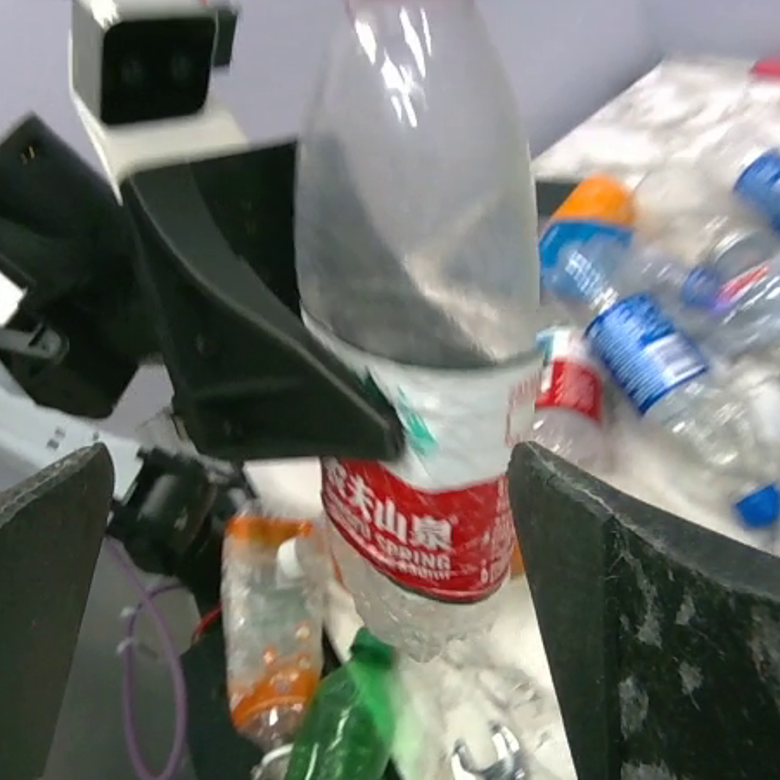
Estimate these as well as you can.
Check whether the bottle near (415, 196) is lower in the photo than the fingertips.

No.

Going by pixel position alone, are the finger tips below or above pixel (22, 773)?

Above.

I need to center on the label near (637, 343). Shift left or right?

Right.

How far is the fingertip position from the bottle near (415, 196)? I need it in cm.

6.2 cm.

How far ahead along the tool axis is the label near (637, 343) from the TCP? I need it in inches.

9.3 in.

